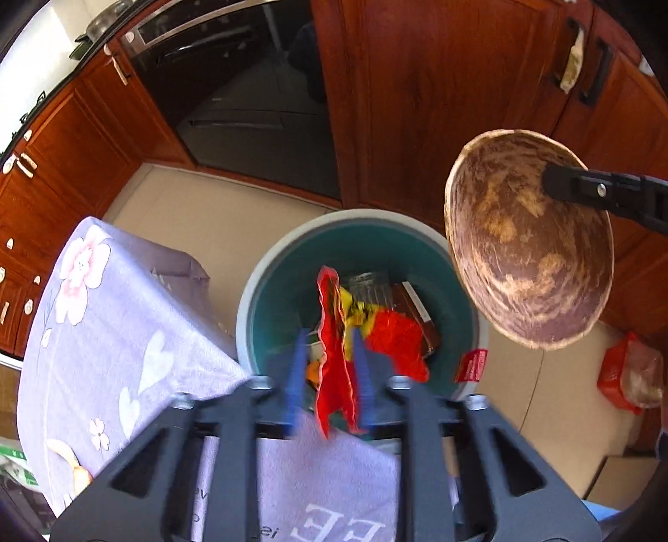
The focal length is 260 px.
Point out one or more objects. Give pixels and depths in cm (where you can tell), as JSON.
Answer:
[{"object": "red bag", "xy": [626, 375]}, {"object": "tiled floor", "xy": [201, 209], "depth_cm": 86.7}, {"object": "lilac floral cloth", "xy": [117, 334], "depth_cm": 18.3}, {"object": "trash bin", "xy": [251, 317], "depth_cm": 23.5}, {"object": "dark box", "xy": [418, 309], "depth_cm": 30.9}, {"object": "small red scrap", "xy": [337, 375]}]

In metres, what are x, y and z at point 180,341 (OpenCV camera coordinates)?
(-0.114, 0.055, 0.173)

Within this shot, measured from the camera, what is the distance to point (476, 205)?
111 millimetres

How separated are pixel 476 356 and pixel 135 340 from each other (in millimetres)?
307

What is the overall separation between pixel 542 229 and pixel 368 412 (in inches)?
5.16

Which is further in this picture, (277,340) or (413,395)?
(277,340)

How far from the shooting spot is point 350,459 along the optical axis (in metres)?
0.128

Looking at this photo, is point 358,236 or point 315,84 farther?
point 315,84

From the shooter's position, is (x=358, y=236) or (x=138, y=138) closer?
(x=358, y=236)

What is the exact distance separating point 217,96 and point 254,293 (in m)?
0.522

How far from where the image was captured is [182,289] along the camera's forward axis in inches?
17.34

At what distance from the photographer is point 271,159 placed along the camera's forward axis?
0.629 metres

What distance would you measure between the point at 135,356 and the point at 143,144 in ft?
3.631

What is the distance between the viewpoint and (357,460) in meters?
0.127

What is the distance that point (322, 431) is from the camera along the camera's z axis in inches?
5.43

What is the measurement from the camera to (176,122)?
610 mm

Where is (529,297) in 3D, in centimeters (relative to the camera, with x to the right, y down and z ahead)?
(10.2, 1.3, 9.8)

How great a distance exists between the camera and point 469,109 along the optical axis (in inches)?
10.81
